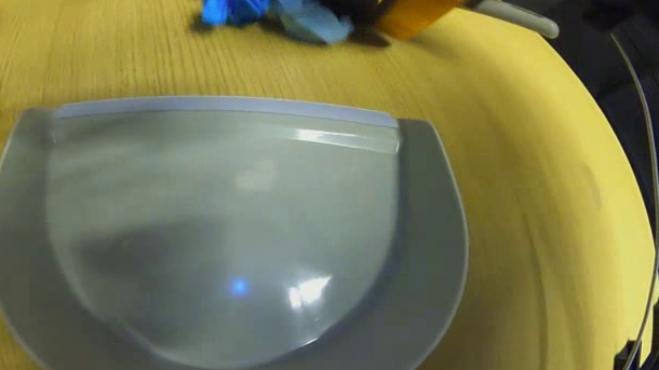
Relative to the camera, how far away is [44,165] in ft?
0.41

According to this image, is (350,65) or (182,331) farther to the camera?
(350,65)

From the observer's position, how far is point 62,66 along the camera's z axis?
6.25 inches

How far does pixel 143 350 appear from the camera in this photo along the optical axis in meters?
0.11

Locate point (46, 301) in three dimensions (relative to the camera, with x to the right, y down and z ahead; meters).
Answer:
(-0.111, 0.047, 0.096)

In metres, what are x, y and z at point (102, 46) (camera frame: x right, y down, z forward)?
(-0.130, -0.113, 0.172)

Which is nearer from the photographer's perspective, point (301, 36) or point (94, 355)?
point (94, 355)

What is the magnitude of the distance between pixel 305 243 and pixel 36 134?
147mm

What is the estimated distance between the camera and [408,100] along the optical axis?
0.739 feet

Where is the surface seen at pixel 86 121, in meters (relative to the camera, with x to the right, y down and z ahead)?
(-0.112, -0.044, 0.138)

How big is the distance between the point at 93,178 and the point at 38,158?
3.3 centimetres

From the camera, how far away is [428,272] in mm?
150

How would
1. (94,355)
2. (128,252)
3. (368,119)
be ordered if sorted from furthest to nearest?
1. (368,119)
2. (128,252)
3. (94,355)

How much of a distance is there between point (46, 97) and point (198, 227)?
0.13 metres

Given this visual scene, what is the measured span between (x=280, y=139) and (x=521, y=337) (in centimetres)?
20.8

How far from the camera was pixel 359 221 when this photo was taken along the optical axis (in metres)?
0.17

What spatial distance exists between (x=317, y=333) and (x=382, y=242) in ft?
0.20

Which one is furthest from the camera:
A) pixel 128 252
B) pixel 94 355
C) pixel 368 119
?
pixel 368 119

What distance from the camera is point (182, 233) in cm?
13.9

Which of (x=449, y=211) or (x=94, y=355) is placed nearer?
(x=94, y=355)

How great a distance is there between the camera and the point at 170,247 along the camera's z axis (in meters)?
0.14

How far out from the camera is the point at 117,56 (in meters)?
0.17

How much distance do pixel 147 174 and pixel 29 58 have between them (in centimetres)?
14.7
